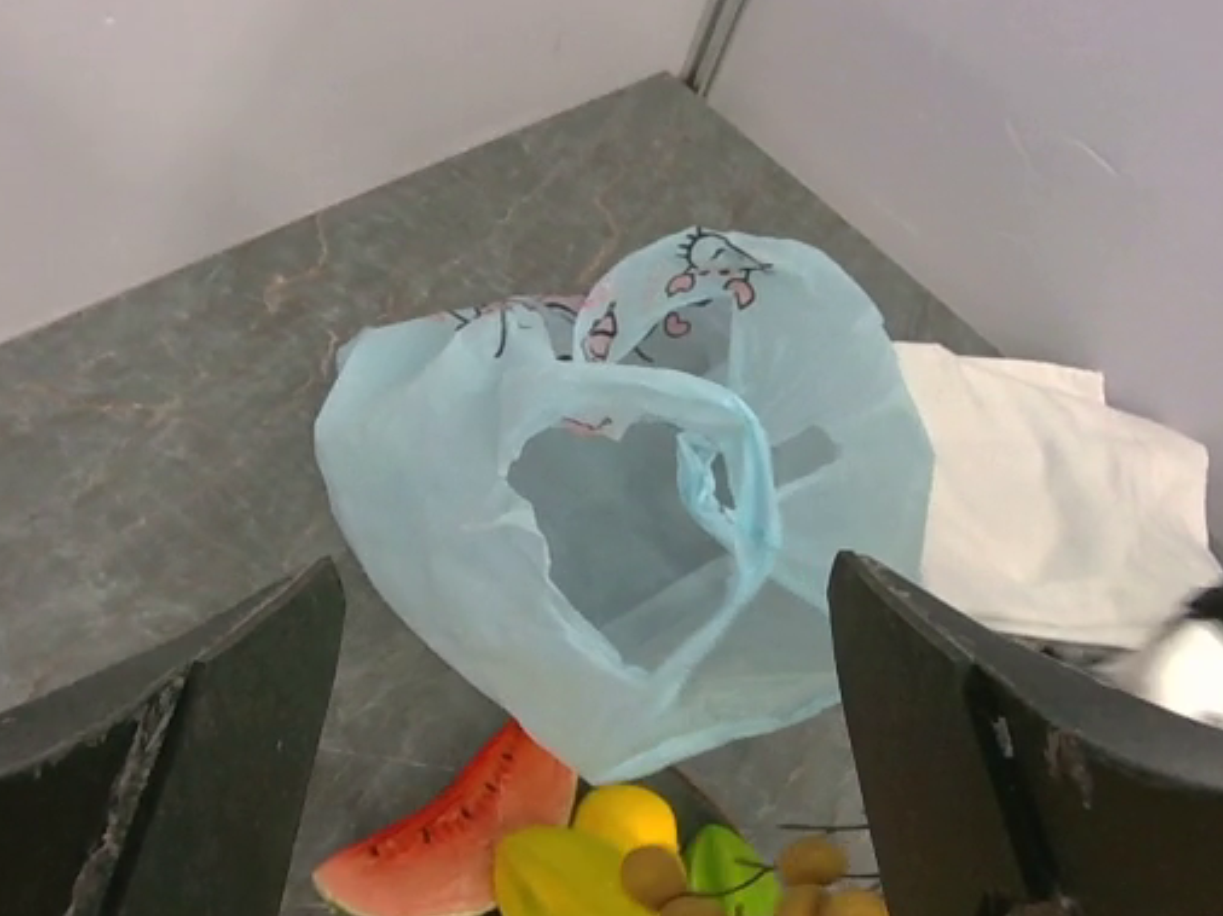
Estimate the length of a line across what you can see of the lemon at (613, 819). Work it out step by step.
Real span ~ 5.2 cm
Edges: (574, 819), (675, 819)
Apparent span = 675 - 574 = 101 px
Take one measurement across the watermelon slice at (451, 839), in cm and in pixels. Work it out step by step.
Real span ~ 5.4 cm
Edges: (426, 806), (495, 896)
Apparent span = sqrt((495 - 426)**2 + (896 - 806)**2) = 113 px
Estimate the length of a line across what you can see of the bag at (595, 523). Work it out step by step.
Real span ~ 29.1 cm
Edges: (379, 592), (919, 421)
Apparent span = sqrt((919 - 379)**2 + (592 - 421)**2) = 566 px
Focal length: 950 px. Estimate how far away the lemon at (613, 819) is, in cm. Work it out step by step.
Depth = focal length * real span / apparent span = 950 * 5.2 / 101 = 48.9 cm
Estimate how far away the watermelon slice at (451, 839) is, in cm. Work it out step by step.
Depth = focal length * real span / apparent span = 950 * 5.4 / 113 = 45.4 cm
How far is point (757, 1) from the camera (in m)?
0.902
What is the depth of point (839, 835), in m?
0.573
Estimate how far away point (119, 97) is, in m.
0.548
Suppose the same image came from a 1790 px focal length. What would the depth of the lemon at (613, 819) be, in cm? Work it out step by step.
Depth = focal length * real span / apparent span = 1790 * 5.2 / 101 = 92.2 cm
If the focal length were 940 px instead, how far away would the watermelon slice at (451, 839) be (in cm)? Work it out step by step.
Depth = focal length * real span / apparent span = 940 * 5.4 / 113 = 44.9 cm
